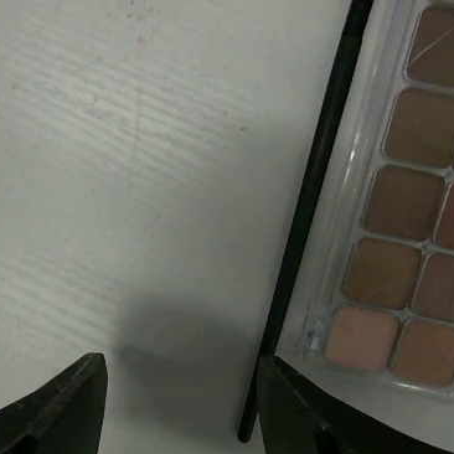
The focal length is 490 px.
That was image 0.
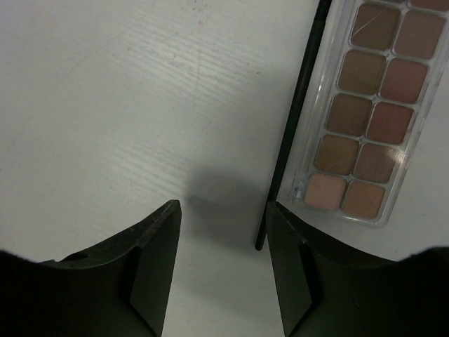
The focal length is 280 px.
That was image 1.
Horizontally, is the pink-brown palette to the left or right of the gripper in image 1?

Right.

